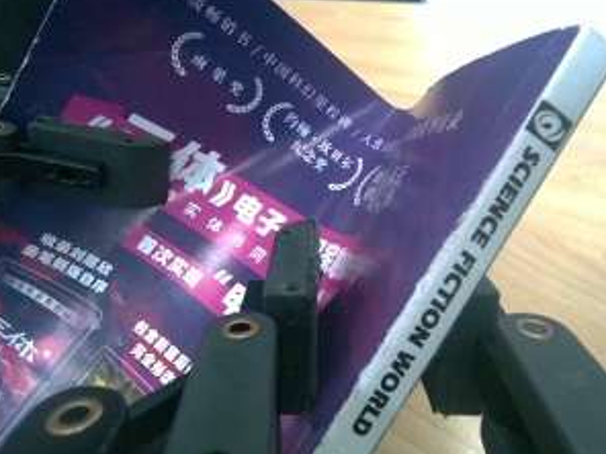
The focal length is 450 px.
Guess how far the cover @ [228, 140] is from the lens.
15.5 cm.
please estimate depth for the spot at pixel [318, 176]
15.4 cm.
Answer this for the image: the spot at pixel [451, 29] closer to the camera than the spot at pixel [326, 436]? (Y/N)
N.
